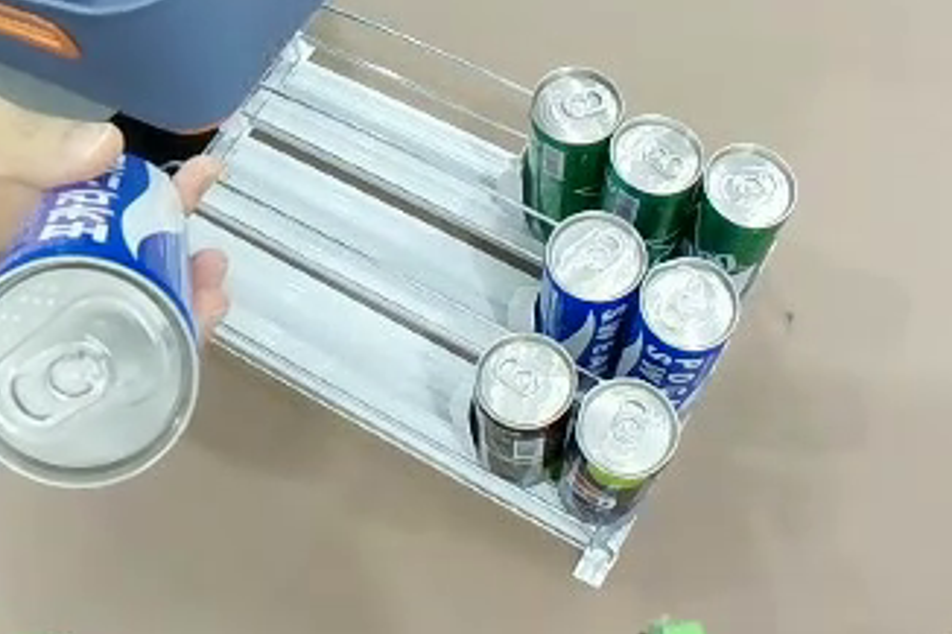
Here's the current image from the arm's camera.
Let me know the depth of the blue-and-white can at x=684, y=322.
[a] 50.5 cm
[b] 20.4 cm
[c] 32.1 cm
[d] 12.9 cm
a
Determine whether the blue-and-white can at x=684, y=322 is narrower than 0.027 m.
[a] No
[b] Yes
a
